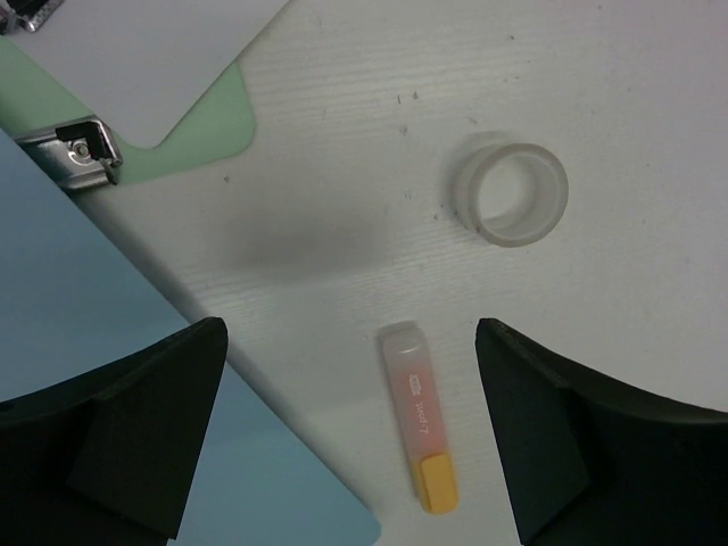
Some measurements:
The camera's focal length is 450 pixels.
Is the tool tip left of the blue sheet at [80, 309]? True or false? -> False
Check which is nearer my gripper tips — the metal clip at [76, 152] or the green board at [216, 130]. -> green board
Measure the sideways offset of the pink highlighter at [405, 352] from the jaws. (Unit: cm) A rough figure will do. Positive means left. -> -3
With 6 cm more along my pointing direction, would I still be short of the blue sheet at [80, 309]? True or false? -> False
